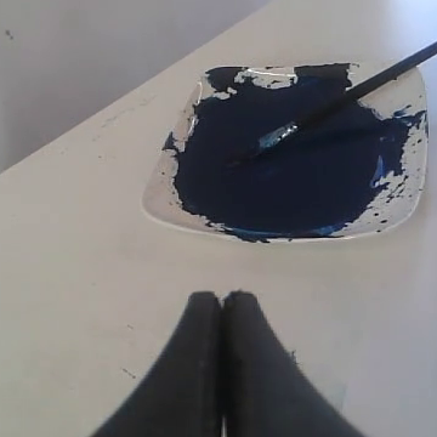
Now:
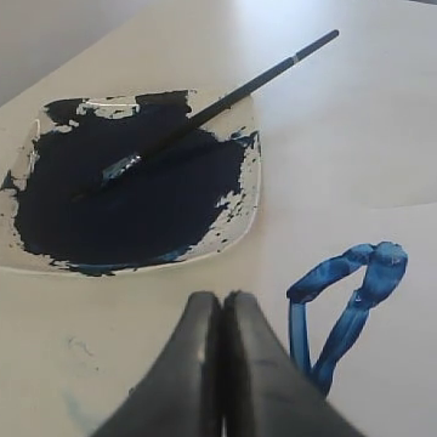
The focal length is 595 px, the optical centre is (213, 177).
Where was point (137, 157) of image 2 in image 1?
[294, 127]
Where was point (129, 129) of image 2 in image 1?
[286, 99]
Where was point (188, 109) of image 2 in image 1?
[348, 83]
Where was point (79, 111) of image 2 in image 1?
[238, 79]
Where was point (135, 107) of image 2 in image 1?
[293, 78]
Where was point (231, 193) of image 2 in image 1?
[391, 173]
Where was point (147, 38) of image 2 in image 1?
[307, 8]
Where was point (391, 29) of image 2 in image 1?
out of view
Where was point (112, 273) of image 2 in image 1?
[267, 241]
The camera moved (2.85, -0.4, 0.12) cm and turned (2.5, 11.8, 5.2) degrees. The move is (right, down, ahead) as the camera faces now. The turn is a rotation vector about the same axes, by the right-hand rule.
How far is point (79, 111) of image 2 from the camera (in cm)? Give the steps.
Same point in image 1: (238, 79)
Lens distortion: small
With the camera's turn undone = (238, 79) rotated by (-2.5, -11.8, -5.2) degrees = (107, 108)
Shift in x = 107 - 79 = 28 px
Pixels from centre = 107 - 213 = -106 px
Depth = (focal length · move right - pixels from centre · move ahead) / shift = (595 · 2.85 - (-106) · 0.12) / 28 = (1695.75 - (-12.72)) / 28 = 1708.47 / 28 = 61.0 cm
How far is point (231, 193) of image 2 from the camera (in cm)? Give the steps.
Same point in image 1: (391, 173)
Lens distortion: small
With the camera's turn undone = (391, 173) rotated by (-2.5, -11.8, -5.2) degrees = (264, 189)
Shift in x = 264 - 231 = 33 px
Pixels from centre = 264 - 213 = 51 px
Depth = (focal length · move right - pixels from centre · move ahead) / shift = (595 · 2.85 - 51 · 0.12) / 33 = (1695.75 - 6.12) / 33 = 1689.63 / 33 = 51.2 cm
